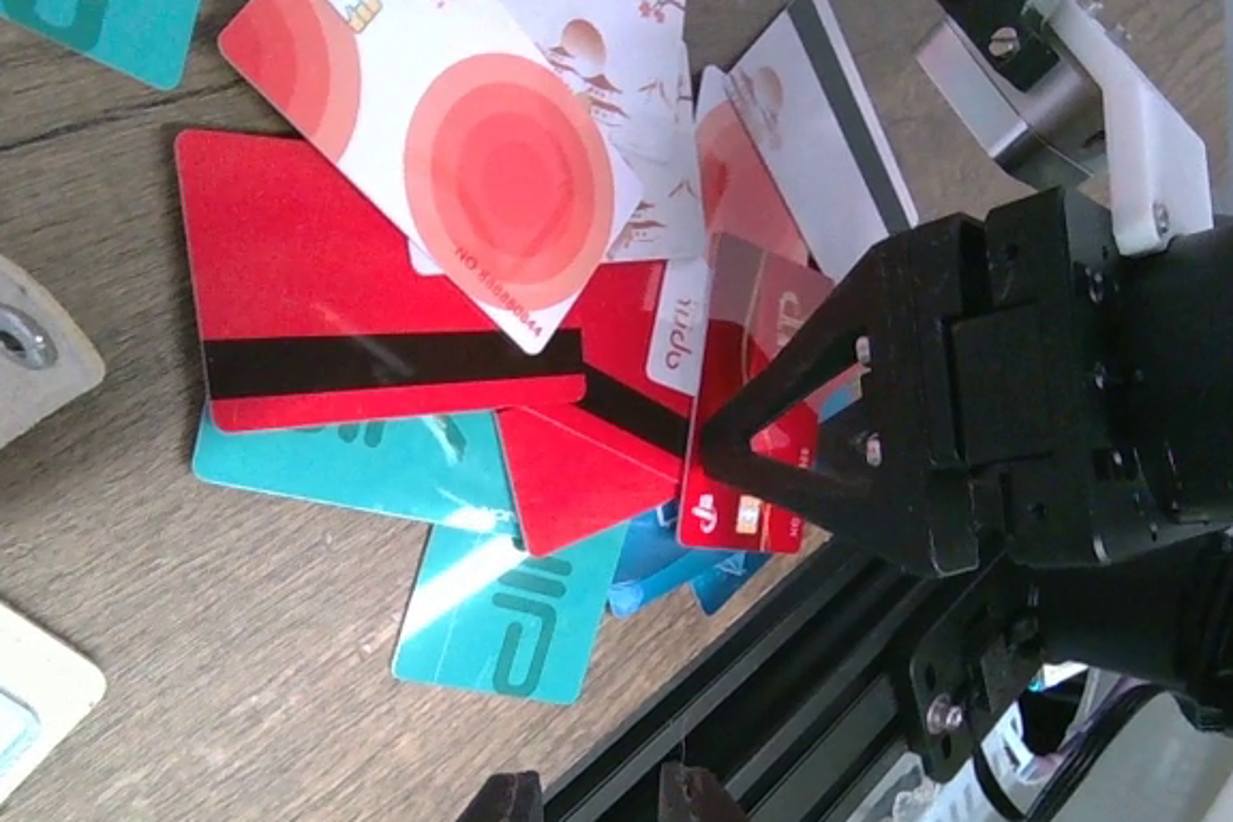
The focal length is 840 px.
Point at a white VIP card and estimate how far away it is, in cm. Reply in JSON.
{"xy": [429, 99], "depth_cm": 17.1}
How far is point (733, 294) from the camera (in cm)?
23.5
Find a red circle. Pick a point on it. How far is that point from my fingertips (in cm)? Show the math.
Where the fingertips would meet: pixel (602, 820), depth: about 9.5 cm
Red circle: pixel (506, 155), depth: about 18.3 cm
Ahead = object depth - fingertip depth = 18.3 - 9.5 = 8.8 cm
Right of the fingertips: about -2.1 cm
Down from the fingertips: about -11.4 cm
Straight-line distance = sqrt(ahead^2 + right^2 + down^2) = sqrt(8.8^2 + (-2.1)^2 + (-11.4)^2) = 14.6 cm
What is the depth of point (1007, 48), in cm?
17.0
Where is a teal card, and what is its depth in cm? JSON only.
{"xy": [499, 619], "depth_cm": 20.5}
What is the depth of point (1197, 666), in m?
0.283
